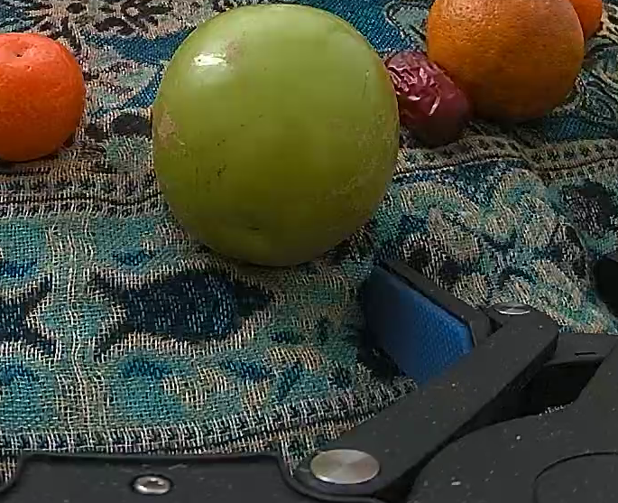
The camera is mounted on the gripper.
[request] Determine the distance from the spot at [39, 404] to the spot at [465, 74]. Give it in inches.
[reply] About 5.8 inches.
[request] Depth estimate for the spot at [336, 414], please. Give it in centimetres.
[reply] About 13.9 centimetres.
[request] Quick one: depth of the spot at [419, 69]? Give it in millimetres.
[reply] About 193 millimetres.
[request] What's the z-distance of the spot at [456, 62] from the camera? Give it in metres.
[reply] About 0.194 metres.
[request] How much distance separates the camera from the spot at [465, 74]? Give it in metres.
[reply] About 0.194 metres.
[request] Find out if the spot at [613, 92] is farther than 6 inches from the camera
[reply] Yes.
